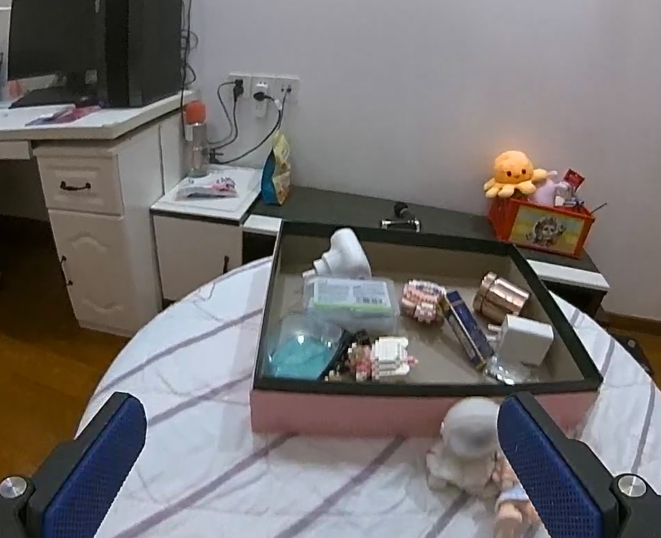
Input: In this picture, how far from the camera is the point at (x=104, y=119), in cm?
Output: About 98.6 cm.
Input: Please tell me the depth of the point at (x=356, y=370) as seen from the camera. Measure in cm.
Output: It's 33.8 cm away.
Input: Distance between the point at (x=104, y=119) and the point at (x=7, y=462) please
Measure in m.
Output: Around 0.987 m.
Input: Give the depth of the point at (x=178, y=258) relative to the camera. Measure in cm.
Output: It's about 129.3 cm away.
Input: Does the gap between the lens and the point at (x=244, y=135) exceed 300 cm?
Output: nope
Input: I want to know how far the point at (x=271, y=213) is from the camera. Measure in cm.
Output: Depth: 129.9 cm.
